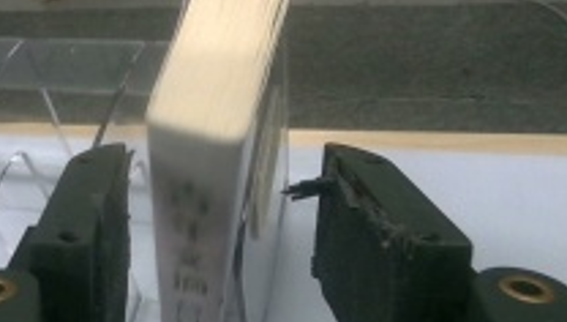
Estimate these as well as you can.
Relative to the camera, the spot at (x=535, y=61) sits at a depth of 1.5 metres.
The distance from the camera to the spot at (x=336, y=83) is 1.4 metres.
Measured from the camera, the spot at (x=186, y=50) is 0.1 metres away.
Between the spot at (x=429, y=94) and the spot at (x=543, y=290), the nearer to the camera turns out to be the spot at (x=543, y=290).
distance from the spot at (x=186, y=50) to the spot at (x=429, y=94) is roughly 1.3 metres
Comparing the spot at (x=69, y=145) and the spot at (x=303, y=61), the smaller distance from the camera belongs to the spot at (x=69, y=145).
